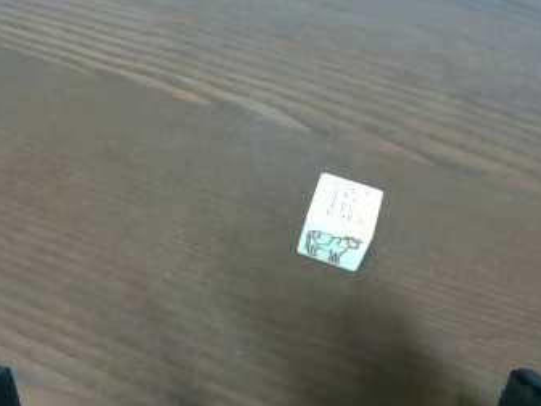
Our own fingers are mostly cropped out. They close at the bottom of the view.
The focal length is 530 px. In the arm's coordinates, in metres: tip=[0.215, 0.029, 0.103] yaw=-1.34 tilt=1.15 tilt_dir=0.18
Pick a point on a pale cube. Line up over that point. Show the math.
Pale cube: at (342, 223)
Going straight down, the gripper lands: below the image
Error right in the image: about 0.049 m
Error up in the image: about 0.109 m
Image right, in the arm's axes = (cos(yaw), sin(yaw)) = (cos(-1.34), sin(-1.34)) = (0.229, -0.973)
Image up, in the arm's axes = (-sin(yaw), cos(yaw)) = (0.973, 0.229)
Move = error right * image right + error up * image up = 0.049 * (0.229, -0.973) + 0.109 * (0.973, 0.229) = (0.117, -0.023) m
New position = tip + move = (0.215, 0.029) + (0.117, -0.023) = (0.332, 0.006) m
Distance to move = sqrt(0.117^2 + (-0.023)^2) = 0.119 m
Lined up before moving (within 0.02 m)? 0.119 >= 0.02, so no
